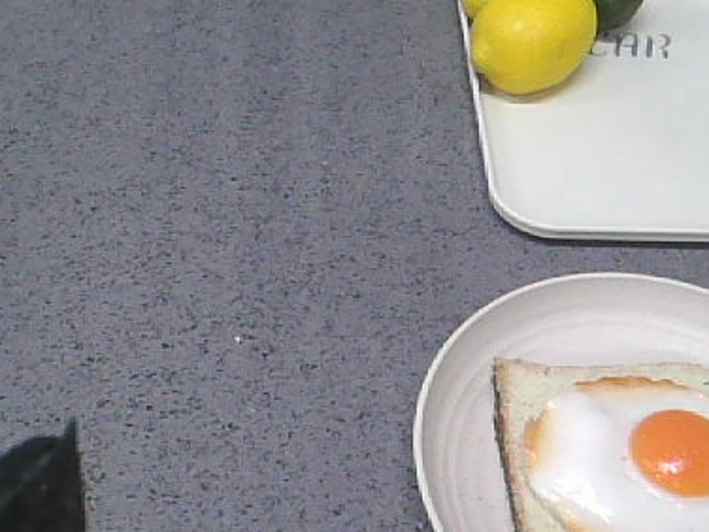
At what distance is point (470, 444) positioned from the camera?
0.385m

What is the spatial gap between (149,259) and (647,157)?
0.284 meters

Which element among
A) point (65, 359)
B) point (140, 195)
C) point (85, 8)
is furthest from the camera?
point (85, 8)

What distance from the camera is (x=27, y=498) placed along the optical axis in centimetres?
9.1

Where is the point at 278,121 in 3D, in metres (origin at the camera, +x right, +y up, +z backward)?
(-0.044, 0.083, -0.537)

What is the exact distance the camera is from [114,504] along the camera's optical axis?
0.364 m

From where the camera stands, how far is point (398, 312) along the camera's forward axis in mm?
439

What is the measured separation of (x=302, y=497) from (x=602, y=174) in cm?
26.0

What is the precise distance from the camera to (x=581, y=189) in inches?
19.85

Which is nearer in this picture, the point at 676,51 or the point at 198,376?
the point at 198,376

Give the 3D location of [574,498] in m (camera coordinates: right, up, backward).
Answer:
(0.083, -0.088, -0.346)

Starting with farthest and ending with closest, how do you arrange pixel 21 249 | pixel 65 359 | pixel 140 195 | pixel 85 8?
pixel 85 8 → pixel 140 195 → pixel 21 249 → pixel 65 359

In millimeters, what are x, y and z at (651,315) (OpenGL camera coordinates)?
(140, -24, -428)

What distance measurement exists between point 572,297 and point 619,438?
83 mm

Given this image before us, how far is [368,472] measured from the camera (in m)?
0.377

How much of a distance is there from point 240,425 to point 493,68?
27.0cm

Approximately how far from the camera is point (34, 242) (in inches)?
18.17

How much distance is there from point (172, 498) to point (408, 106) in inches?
11.15

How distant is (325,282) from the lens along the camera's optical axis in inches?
17.72

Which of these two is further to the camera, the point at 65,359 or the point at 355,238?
the point at 355,238

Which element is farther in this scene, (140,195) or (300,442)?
(140,195)

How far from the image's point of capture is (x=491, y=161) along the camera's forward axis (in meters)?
0.500

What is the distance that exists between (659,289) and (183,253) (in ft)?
0.751
